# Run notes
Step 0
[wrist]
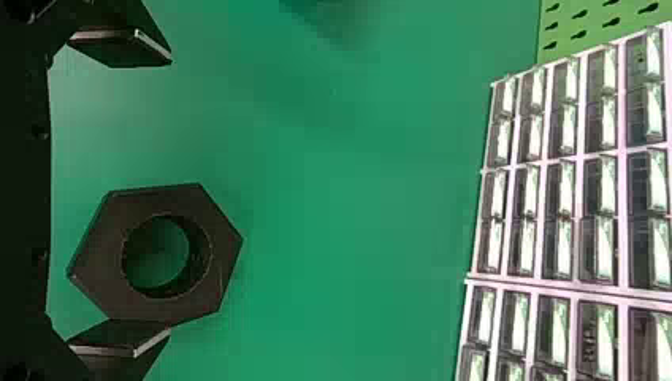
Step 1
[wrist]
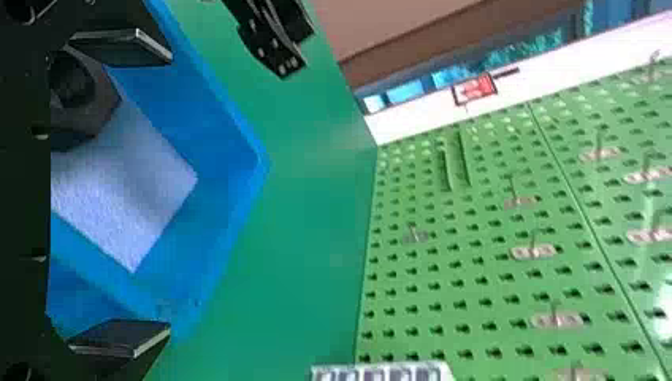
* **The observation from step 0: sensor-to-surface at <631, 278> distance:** 34.7 centimetres
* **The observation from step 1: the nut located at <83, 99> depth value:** 29.0 centimetres
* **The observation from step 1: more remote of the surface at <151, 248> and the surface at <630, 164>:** The surface at <630, 164>
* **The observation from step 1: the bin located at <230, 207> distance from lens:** 35.5 centimetres
